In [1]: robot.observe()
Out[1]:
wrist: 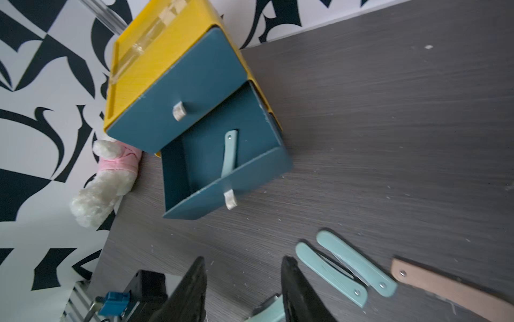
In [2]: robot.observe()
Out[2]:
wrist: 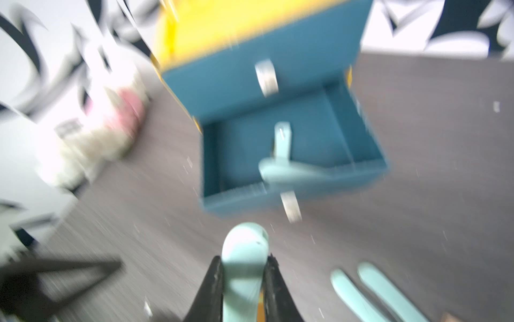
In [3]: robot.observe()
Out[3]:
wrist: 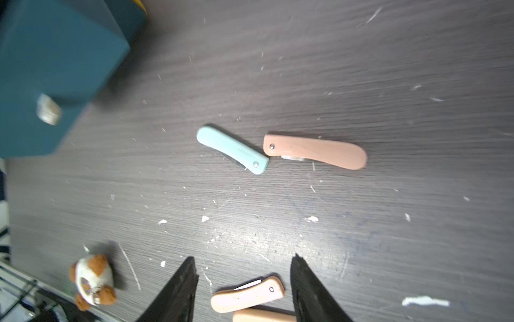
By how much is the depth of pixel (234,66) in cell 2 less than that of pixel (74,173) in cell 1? 0.36 metres
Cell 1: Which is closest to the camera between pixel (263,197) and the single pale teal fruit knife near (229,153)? the single pale teal fruit knife near (229,153)
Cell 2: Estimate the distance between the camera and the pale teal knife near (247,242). around 0.08 metres
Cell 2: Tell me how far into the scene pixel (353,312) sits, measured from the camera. around 0.23 metres
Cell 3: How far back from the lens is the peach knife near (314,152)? around 0.18 metres
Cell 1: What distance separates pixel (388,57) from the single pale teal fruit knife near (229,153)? around 0.31 metres
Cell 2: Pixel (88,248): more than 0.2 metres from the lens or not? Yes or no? yes
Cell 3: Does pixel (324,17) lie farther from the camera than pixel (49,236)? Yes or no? no
